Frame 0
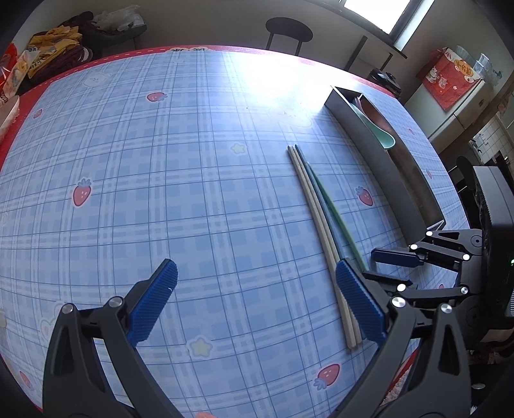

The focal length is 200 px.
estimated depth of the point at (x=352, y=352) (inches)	5.4
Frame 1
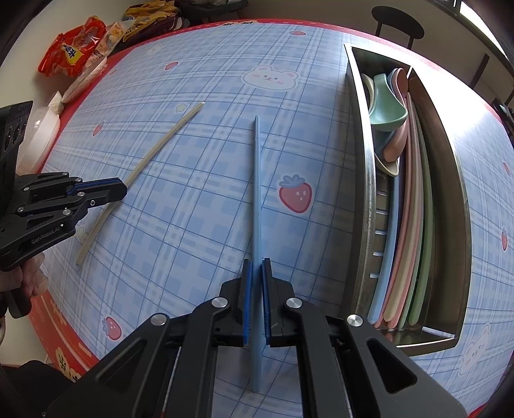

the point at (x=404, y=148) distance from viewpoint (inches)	5.4
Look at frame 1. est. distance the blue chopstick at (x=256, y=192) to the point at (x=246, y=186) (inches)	0.4
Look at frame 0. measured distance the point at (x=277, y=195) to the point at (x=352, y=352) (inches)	7.1
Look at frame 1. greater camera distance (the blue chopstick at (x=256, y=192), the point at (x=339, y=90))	point at (x=339, y=90)
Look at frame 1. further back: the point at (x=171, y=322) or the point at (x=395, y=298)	point at (x=395, y=298)
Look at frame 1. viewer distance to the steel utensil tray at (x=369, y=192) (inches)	3.7
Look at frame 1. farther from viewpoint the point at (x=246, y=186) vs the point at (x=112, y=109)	point at (x=112, y=109)
